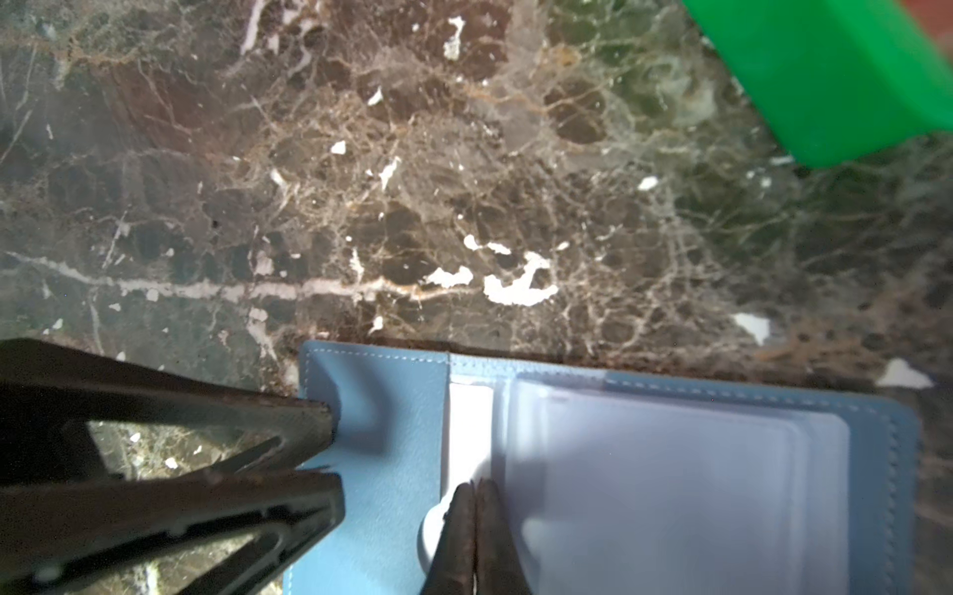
Check the wrist cam and decide if the hand goes up or down to aim at the green tray near (x=836, y=67). Format: JSON
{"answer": "up"}

What's the lateral misalignment of the green tray near (x=836, y=67) relative to the jaws, in cm? Format: JSON Count right as positive.
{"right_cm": 5.7}

what is distance of the green tray near (x=836, y=67) to the camera
Measure in cm. Format: JSON
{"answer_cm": 5.3}

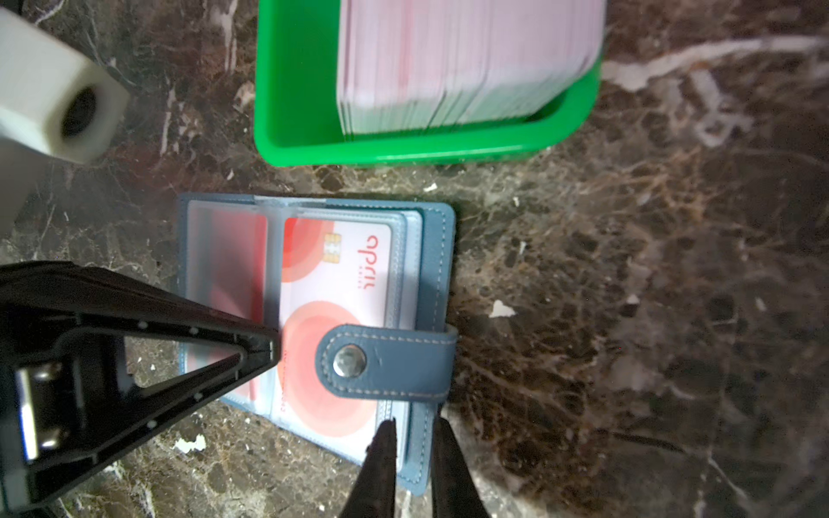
Check the wrist cam and decide if the hand goes up or down to aim at the tray near (x=292, y=90). Format: JSON
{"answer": "up"}

What's the lateral misalignment of the tray near (x=292, y=90) relative to the jaws, in cm? Format: JSON Positive means right.
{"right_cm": -4.1}

what is distance of the tray near (x=292, y=90) to the camera
Measure in cm. Format: JSON
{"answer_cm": 9.7}

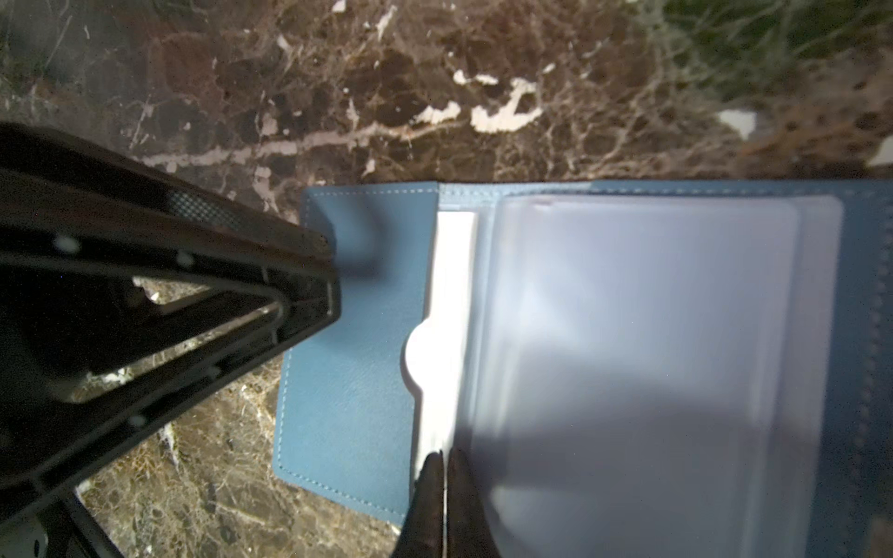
Check the wrist cam and decide if the hand goes up or down to aim at the white strip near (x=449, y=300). Format: JSON
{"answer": "up"}

What's the lateral misalignment of the white strip relative to the jaws, in cm? Format: JSON Use signs: + is right.
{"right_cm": 0.2}

what is distance of the white strip to the camera
Measure in cm. Format: JSON
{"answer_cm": 10.0}

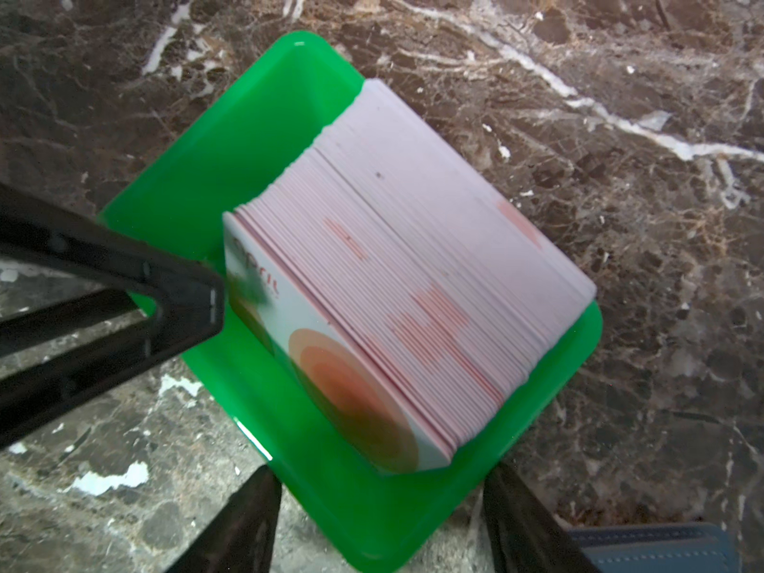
Check the wrist cam and decide if the hand goes up or down to aim at the green tray near (x=203, y=163). Format: JSON
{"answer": "up"}

What's the lateral misalignment of the green tray near (x=203, y=163) relative to the jaws, in cm? Format: JSON Use signs: + is right.
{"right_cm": -6.0}

what is distance of the green tray near (x=203, y=163) to the camera
Measure in cm. Format: JSON
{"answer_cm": 10.8}

